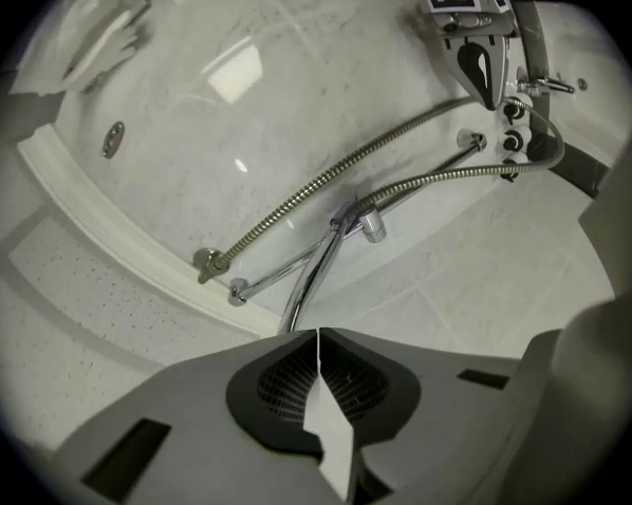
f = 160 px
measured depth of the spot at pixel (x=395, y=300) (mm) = 374
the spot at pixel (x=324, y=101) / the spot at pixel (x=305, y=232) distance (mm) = 225
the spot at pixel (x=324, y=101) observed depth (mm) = 170
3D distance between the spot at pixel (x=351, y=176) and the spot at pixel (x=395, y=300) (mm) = 313
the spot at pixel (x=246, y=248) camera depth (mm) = 309
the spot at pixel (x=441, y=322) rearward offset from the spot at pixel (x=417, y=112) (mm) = 95
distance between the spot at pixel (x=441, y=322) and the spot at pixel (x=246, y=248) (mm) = 451
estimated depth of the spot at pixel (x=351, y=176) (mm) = 257
